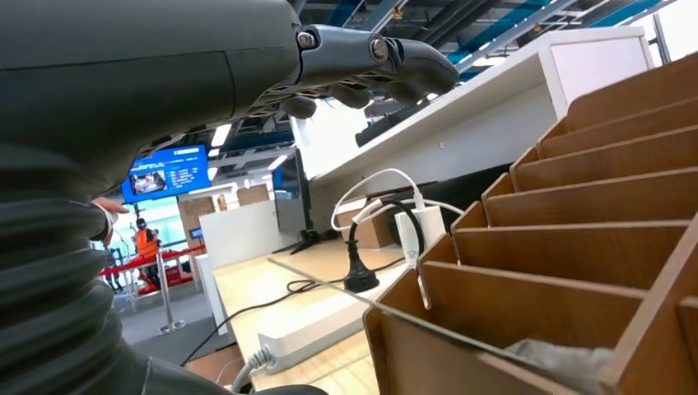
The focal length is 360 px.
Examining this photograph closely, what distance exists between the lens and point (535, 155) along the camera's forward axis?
0.643 ft

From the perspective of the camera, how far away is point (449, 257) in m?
0.171

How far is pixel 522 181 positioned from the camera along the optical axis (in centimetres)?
18.4
